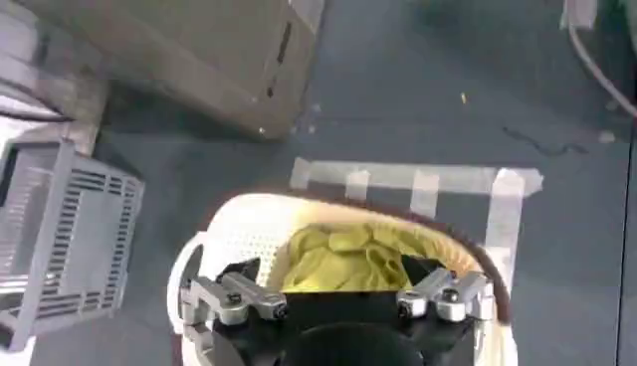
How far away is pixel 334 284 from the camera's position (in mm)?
612

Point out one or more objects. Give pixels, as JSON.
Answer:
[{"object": "green cloth", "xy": [348, 261]}]

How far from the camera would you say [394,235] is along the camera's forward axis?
0.582 metres

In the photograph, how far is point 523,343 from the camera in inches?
23.13

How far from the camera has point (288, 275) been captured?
64.4cm

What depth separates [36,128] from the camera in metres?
1.070

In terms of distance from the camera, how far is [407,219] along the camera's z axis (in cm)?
38.9
